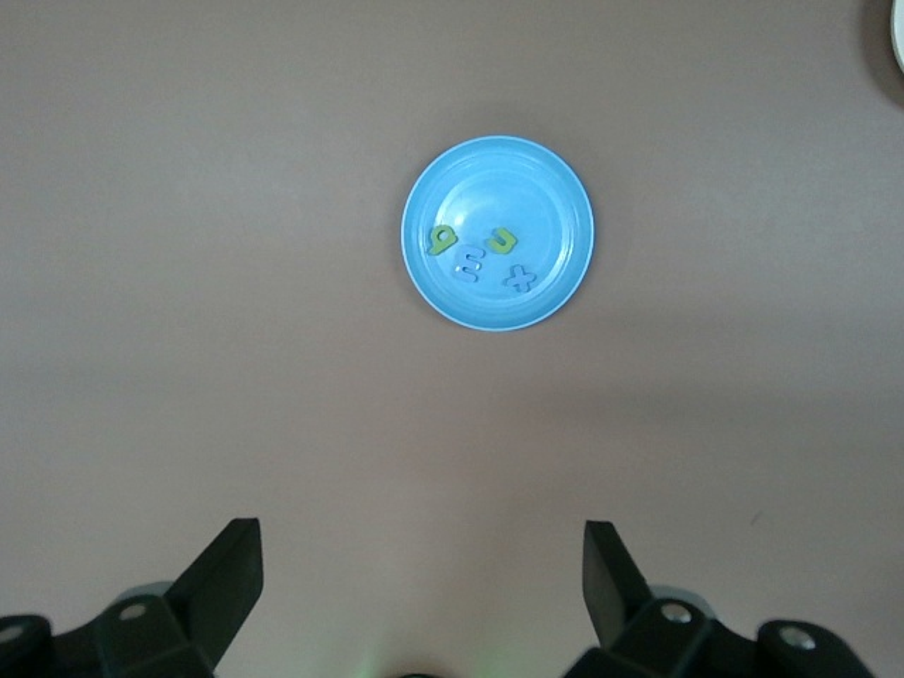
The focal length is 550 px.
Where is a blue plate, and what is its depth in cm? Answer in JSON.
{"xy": [480, 170], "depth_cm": 57.1}
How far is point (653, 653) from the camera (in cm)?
9.2
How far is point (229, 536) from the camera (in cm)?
13.7
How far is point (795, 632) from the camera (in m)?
0.096
